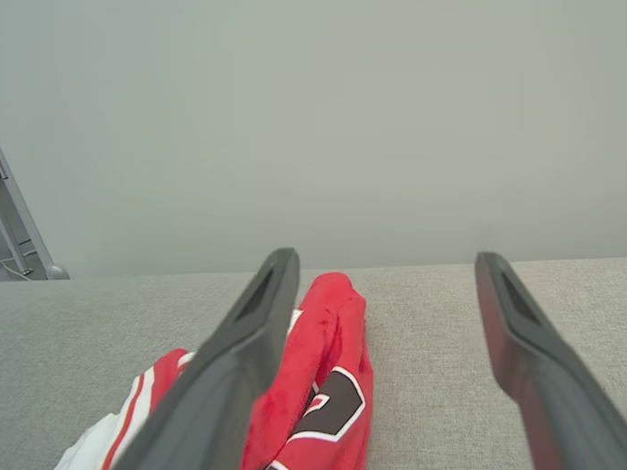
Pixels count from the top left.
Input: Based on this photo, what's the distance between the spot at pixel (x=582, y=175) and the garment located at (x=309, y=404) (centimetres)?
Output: 49.6 centimetres
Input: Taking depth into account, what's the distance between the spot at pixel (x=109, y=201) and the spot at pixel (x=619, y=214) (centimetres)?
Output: 81.0 centimetres
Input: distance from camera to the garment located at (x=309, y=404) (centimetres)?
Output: 24.0 centimetres
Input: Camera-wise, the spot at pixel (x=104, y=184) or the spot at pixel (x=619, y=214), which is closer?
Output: the spot at pixel (x=619, y=214)
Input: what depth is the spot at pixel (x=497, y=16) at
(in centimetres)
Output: 49.0 centimetres
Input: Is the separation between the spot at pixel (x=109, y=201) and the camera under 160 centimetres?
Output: yes
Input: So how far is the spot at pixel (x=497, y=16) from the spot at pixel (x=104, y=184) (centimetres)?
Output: 67.1 centimetres
